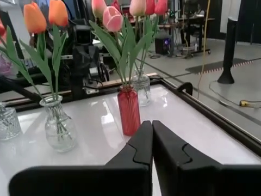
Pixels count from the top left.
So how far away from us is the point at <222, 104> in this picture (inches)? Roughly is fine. 89 inches.
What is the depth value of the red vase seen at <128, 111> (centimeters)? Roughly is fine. 44 centimeters.
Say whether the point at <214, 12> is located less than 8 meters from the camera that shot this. Yes.
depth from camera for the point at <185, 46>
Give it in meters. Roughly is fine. 4.92 meters.
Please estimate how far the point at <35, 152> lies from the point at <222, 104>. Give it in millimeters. 2326 millimeters.
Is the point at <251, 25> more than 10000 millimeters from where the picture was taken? No.
